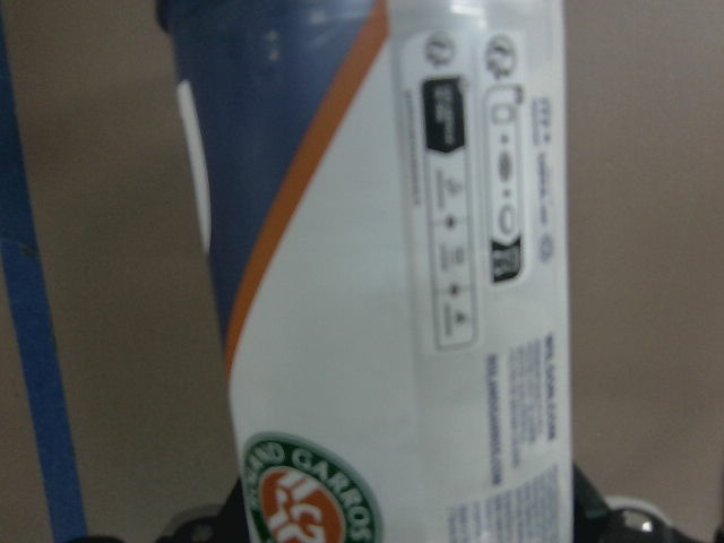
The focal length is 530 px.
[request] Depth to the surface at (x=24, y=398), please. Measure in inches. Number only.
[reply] 5.9
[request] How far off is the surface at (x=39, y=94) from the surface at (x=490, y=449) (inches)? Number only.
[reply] 5.6
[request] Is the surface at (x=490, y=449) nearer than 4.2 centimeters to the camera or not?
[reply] no
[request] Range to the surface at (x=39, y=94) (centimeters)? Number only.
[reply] 14.0
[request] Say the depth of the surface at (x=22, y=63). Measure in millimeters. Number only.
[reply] 138
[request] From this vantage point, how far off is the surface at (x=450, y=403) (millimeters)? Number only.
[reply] 88
